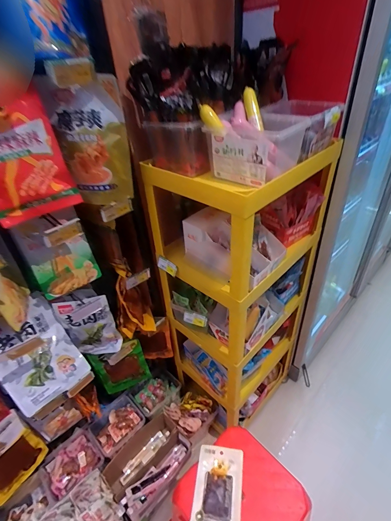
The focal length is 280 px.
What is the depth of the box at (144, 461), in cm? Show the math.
Edge pixels: (108, 485), (173, 423)
True span ≈ 36.2 cm
Apparent span = √((173 - 108)² + (485 - 423)²) = 90 px
Distance from the camera = focal length × true span / apparent span = 280 × 36.2 / 90 = 112.6 cm
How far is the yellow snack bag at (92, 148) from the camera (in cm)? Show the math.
Edge pixels: (75, 88), (117, 203)
True span ≈ 29.4 cm
Apparent span = √((117 - 75)² + (203 - 88)²) = 122 px
Distance from the camera = focal length × true span / apparent span = 280 × 29.4 / 122 = 67.5 cm
